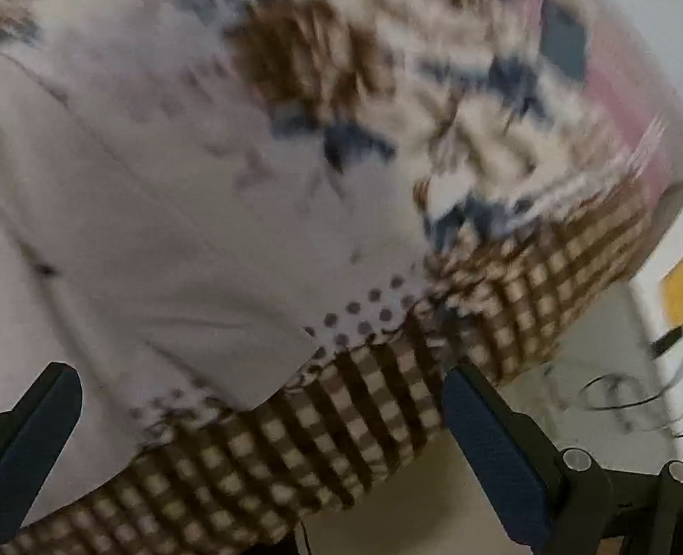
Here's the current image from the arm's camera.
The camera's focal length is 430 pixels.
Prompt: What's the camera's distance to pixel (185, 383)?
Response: 15.5 inches

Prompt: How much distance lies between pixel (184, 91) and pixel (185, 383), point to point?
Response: 11.8 inches

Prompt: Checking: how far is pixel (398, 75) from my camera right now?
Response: 17.3 inches

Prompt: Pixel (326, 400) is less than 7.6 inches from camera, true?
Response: no

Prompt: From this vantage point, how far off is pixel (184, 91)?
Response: 15.7 inches

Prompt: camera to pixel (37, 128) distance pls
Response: 14.4 inches

